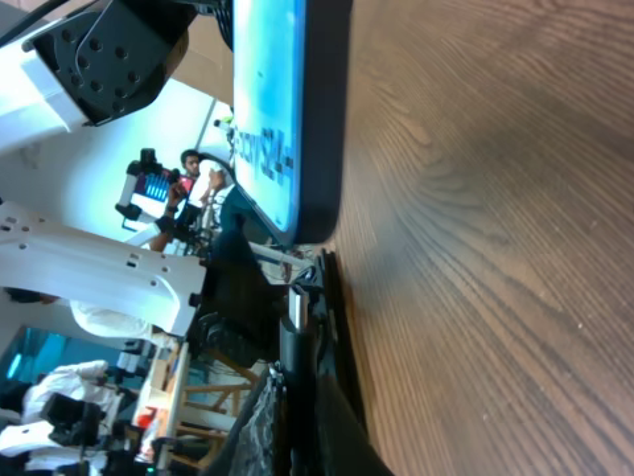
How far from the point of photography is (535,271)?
27.5 centimetres

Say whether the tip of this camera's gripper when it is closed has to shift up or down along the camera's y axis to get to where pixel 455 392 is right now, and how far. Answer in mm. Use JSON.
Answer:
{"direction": "down", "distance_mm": 74}

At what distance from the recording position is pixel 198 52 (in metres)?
0.85

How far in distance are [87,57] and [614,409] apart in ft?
1.09

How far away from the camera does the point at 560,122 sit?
30.1 centimetres

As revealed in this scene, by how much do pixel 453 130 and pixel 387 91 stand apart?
0.23 meters

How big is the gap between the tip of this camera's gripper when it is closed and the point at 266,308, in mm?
351

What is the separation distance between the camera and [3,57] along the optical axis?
0.864 feet

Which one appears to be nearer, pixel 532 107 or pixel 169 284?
pixel 532 107

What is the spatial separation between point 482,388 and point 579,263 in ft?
0.33

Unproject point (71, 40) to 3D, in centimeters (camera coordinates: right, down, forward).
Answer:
(-14.2, -11.4, 24.3)

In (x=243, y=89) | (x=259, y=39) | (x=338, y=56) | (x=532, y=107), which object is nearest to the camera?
(x=338, y=56)

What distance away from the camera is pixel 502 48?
0.40 metres

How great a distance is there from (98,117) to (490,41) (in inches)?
14.33

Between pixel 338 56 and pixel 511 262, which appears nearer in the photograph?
pixel 338 56

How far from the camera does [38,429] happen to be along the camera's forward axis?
1484mm

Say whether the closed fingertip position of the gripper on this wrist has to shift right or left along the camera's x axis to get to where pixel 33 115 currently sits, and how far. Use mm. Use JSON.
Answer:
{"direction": "left", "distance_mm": 182}

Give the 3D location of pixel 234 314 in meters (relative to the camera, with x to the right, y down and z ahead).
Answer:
(-0.080, 0.073, 0.413)

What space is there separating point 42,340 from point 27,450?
109.83 inches

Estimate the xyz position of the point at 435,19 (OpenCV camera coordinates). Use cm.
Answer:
(15.7, -29.0, 56.6)

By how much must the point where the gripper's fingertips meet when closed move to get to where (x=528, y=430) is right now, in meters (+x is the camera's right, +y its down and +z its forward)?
(0.121, 0.074, 0.146)

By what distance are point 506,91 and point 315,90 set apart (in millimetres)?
365

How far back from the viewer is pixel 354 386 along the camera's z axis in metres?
0.42

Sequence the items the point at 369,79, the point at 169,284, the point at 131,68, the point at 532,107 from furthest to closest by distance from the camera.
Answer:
1. the point at 369,79
2. the point at 169,284
3. the point at 532,107
4. the point at 131,68

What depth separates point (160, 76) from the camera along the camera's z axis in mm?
244

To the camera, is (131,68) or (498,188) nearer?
(131,68)

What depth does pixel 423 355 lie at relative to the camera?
1.138 ft
